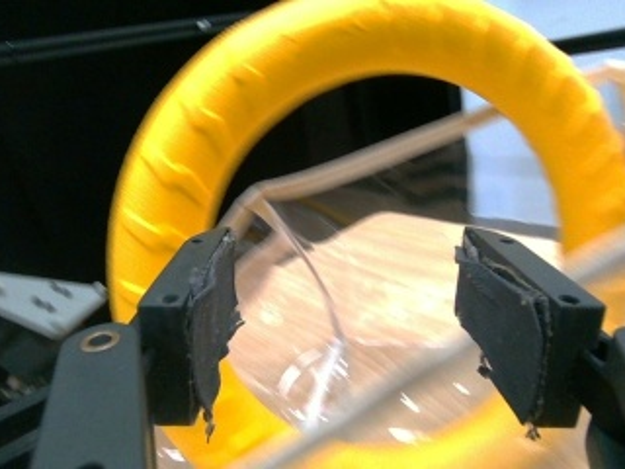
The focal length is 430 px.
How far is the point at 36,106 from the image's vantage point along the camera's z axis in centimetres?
101.0

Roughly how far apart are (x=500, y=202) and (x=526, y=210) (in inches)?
4.10

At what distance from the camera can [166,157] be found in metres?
0.175

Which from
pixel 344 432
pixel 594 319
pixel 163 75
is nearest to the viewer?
pixel 594 319

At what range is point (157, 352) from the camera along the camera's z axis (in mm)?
75

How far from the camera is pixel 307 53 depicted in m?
0.175

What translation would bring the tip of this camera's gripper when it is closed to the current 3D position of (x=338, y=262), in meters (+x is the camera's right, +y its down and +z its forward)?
(0.026, 0.030, 0.440)

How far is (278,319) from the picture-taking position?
0.462 m

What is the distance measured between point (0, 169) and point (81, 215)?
0.207 m

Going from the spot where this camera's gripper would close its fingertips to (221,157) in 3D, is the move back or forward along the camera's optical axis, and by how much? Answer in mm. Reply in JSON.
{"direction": "forward", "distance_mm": 70}

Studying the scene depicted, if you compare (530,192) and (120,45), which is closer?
(120,45)

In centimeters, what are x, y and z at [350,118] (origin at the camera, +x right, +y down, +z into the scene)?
(13.4, -40.9, 149.5)

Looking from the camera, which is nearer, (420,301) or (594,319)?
(594,319)

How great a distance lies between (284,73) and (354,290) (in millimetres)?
340

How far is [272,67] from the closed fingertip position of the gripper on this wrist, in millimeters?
100

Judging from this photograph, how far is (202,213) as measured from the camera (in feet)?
0.601

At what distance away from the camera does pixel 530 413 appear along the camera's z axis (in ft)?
0.254

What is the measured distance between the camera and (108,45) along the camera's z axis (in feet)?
3.236

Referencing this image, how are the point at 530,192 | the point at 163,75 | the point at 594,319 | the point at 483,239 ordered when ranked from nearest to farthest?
the point at 594,319, the point at 483,239, the point at 163,75, the point at 530,192

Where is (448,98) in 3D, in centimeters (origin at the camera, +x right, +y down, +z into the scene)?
(44.9, -44.9, 140.3)

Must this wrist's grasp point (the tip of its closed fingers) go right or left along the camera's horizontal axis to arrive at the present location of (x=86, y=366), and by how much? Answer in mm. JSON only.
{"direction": "left", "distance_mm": 41}

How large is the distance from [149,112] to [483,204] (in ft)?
4.527

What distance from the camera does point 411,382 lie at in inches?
4.66

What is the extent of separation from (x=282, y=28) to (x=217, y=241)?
0.365 ft

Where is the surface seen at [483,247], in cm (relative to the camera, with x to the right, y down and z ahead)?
(3.8, 0.3, 9.5)

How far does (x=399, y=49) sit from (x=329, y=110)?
4.374ft

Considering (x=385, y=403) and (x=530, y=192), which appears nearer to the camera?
(x=385, y=403)
